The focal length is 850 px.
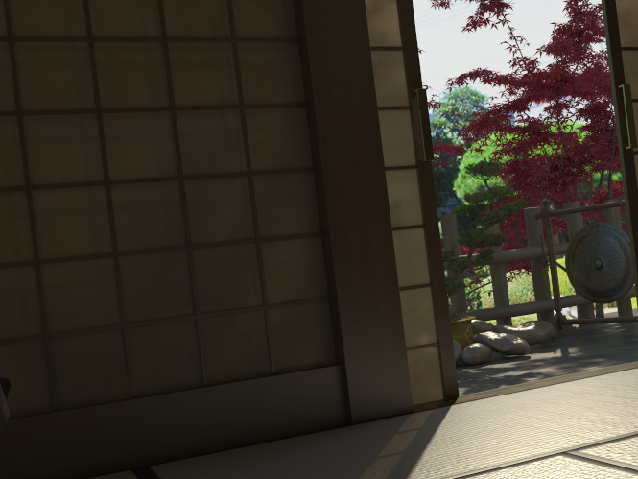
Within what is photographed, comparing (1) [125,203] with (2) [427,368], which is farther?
(2) [427,368]

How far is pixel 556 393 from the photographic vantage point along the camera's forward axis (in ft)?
10.6

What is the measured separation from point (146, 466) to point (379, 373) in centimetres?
91

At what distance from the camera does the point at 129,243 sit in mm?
3033

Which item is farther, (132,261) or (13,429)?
(132,261)

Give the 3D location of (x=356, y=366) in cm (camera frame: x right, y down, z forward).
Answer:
(14, 48, 319)

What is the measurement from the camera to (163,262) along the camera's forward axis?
3067 mm

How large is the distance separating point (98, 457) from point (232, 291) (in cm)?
73

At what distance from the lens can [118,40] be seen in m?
3.07

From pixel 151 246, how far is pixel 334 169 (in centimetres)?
73

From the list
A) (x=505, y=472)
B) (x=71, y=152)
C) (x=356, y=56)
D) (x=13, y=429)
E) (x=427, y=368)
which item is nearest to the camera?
(x=505, y=472)

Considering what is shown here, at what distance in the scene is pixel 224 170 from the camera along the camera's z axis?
317cm

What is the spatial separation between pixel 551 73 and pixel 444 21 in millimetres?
3043

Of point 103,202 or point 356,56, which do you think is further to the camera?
point 356,56

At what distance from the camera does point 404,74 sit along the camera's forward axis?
3.59m

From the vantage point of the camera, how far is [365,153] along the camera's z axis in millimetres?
3270

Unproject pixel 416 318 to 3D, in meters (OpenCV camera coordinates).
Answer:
(0.41, 0.33, 3.52)

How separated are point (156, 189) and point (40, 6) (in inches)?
28.3

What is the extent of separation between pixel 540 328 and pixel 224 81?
3307 millimetres

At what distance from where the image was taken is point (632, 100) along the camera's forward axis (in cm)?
400

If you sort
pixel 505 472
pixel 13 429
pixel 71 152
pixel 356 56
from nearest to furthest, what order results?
pixel 505 472
pixel 13 429
pixel 71 152
pixel 356 56

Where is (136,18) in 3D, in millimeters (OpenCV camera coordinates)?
(-642, -781, 3106)

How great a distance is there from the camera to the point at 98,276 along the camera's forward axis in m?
2.99
